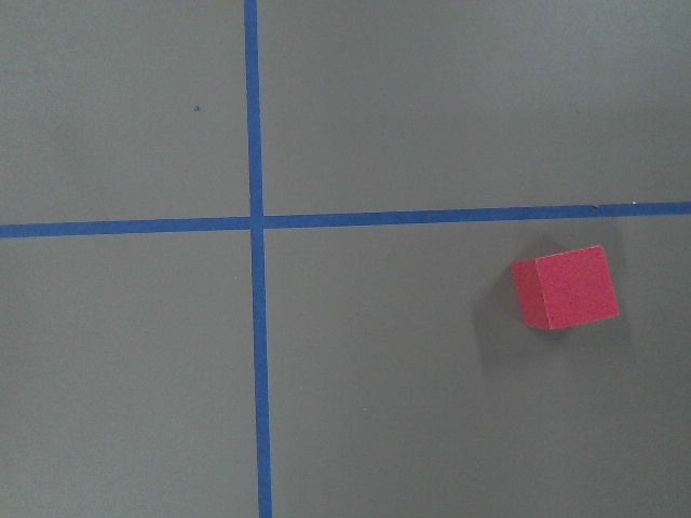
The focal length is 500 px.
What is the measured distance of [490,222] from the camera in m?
0.40

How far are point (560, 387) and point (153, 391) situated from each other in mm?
314

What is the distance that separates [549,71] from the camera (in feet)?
1.32

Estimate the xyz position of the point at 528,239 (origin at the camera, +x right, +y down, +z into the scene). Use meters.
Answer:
(0.145, -0.018, 0.396)

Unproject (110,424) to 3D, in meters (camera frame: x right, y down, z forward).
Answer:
(-0.178, 0.124, 0.379)

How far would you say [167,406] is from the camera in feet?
1.25

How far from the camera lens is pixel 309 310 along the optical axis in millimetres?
389

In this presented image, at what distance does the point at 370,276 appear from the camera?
391 millimetres

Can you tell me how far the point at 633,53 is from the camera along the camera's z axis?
40.5 centimetres

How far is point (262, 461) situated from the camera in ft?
1.25

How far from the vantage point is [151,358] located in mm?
383

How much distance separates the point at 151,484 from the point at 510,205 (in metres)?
0.35

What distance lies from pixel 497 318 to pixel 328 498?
189 mm

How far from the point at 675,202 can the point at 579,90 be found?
0.388ft

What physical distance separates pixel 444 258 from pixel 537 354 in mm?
104

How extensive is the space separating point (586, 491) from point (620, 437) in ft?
0.16

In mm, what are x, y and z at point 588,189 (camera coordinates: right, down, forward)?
(194, -57, 399)

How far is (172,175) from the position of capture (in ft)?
1.28
